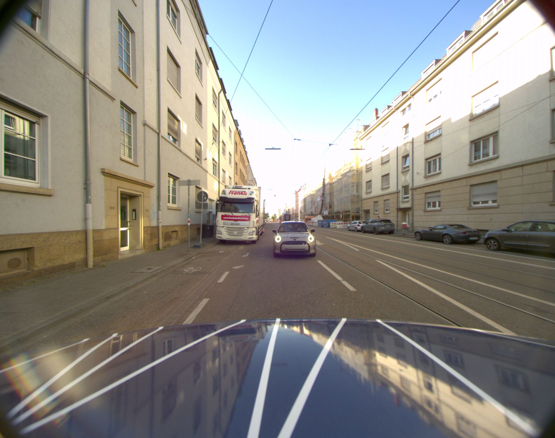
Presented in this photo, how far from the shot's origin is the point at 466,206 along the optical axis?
14678mm

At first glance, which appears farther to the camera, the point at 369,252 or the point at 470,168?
the point at 470,168

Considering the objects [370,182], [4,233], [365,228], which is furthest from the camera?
[370,182]

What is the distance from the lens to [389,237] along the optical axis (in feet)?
56.8

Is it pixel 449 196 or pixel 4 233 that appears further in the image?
pixel 449 196

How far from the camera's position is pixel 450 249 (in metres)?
10.6

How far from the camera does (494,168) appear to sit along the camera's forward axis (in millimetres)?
12841

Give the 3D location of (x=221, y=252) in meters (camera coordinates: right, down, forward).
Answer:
(-2.85, 1.56, 9.69)

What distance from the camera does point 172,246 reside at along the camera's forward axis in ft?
34.7

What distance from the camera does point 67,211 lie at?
200 inches

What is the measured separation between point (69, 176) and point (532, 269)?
45.8 ft

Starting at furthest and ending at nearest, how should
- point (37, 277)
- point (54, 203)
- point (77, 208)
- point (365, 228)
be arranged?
1. point (365, 228)
2. point (77, 208)
3. point (54, 203)
4. point (37, 277)

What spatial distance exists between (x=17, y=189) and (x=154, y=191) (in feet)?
15.4

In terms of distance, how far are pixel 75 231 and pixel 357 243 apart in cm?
1313

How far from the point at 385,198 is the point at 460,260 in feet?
62.2

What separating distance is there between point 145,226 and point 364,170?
30.4m

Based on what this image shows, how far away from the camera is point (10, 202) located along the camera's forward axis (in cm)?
396

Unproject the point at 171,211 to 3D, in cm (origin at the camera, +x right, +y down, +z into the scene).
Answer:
(-573, -50, 1038)

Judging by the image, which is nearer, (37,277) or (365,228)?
(37,277)

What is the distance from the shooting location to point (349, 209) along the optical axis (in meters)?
31.5

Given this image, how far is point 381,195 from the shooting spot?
2574 centimetres

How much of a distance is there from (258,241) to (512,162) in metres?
16.5

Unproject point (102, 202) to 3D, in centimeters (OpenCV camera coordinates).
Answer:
(-553, -59, 610)
